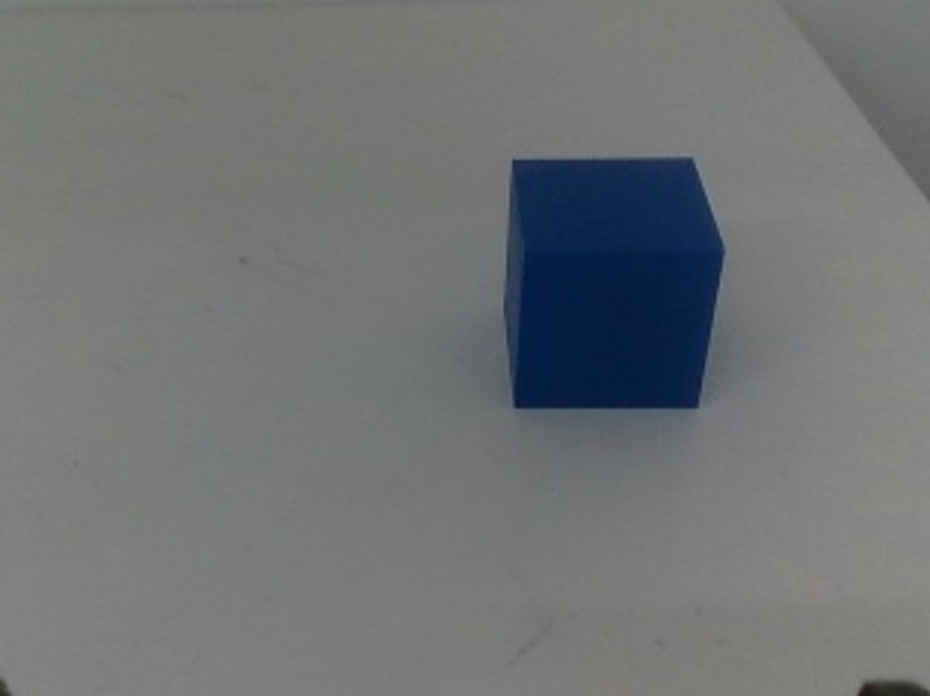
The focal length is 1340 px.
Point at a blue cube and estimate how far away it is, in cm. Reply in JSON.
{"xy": [614, 250], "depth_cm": 34.1}
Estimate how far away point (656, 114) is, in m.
0.518
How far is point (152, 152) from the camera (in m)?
0.495
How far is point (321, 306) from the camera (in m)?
0.414
